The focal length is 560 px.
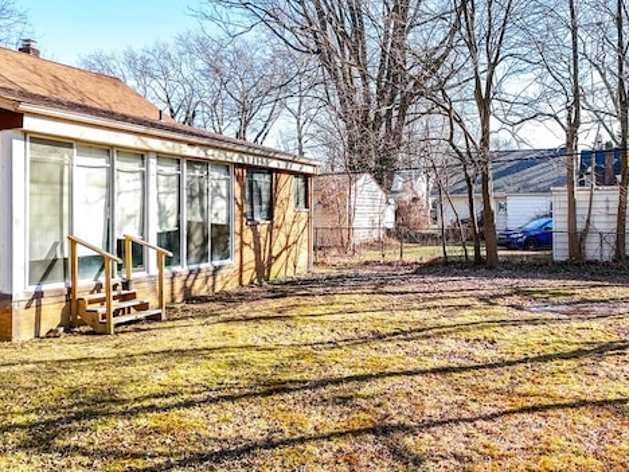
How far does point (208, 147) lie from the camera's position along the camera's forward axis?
961 cm

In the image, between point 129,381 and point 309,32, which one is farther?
point 309,32

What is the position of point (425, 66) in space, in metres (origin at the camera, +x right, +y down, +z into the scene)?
(2.57, -3.92, 12.71)

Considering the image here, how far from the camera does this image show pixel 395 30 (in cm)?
1281

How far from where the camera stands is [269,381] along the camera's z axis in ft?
16.2

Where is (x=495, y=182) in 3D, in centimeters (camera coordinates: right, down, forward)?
(942, -280, 2858)

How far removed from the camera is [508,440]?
357 centimetres

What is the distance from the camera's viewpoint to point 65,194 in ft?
23.7

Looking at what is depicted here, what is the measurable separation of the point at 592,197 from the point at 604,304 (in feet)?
19.3

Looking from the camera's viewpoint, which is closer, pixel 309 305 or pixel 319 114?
pixel 309 305

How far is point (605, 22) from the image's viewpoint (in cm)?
1313

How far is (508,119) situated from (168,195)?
29.1ft

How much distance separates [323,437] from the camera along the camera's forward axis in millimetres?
3717

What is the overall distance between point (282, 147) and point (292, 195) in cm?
1786

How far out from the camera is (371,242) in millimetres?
20848

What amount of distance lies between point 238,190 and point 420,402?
23.2 feet

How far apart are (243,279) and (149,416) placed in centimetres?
689

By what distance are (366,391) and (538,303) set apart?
5.01m

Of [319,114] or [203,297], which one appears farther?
[319,114]

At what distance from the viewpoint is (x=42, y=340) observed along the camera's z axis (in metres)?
6.75

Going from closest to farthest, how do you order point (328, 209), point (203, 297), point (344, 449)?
point (344, 449) < point (203, 297) < point (328, 209)

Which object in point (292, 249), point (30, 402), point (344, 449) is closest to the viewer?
point (344, 449)

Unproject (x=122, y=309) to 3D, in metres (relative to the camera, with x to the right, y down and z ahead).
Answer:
(-2.55, 0.98, 7.79)
